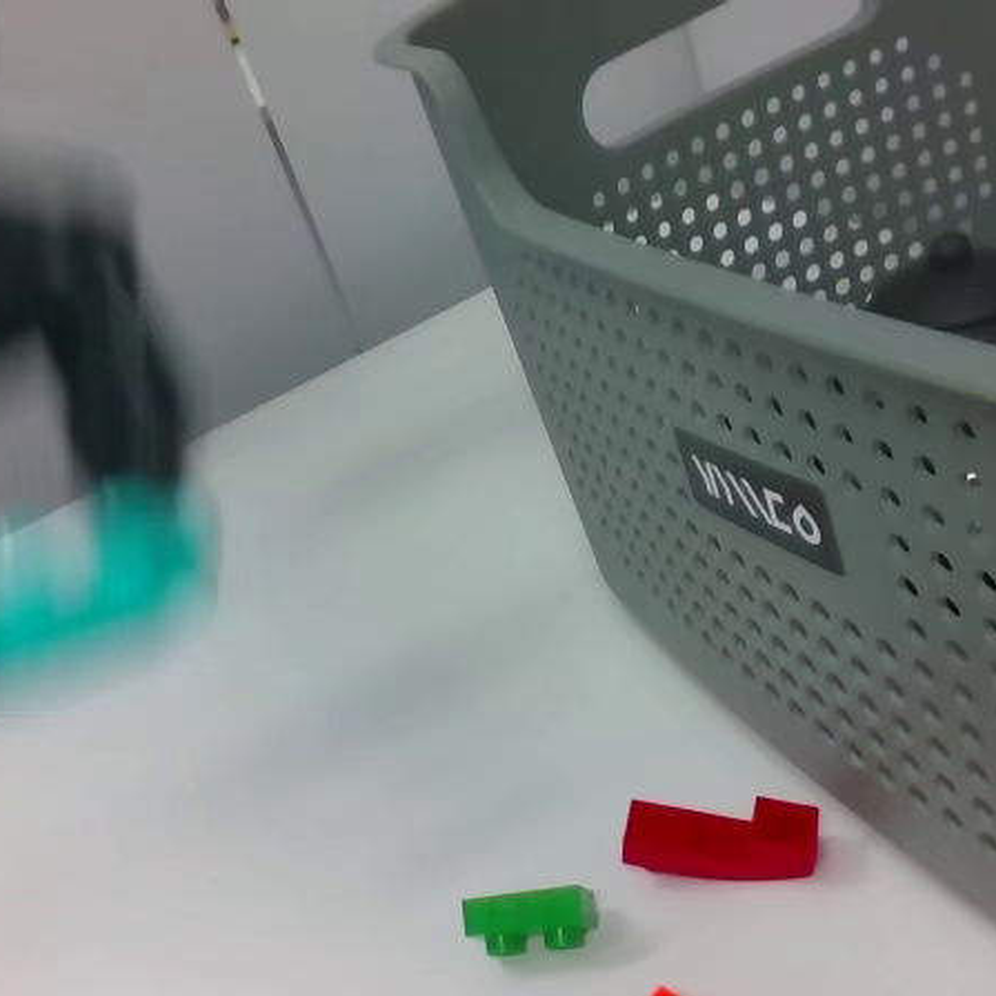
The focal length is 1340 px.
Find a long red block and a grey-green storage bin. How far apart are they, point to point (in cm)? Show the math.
Long red block: at (685, 843), depth ≈ 34.3 cm
Grey-green storage bin: at (917, 616), depth ≈ 25.8 cm
Offset in the image plane ≈ 6.9 cm
Depth offset = 34.3 − 25.8 = 8.5 cm
Distance = √(offset in the image plane² + depth offset²) = √(6.9² + 8.5²) = 10.9 cm
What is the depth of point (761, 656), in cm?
33.9
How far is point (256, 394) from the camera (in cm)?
84.1
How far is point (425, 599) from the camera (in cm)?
49.8
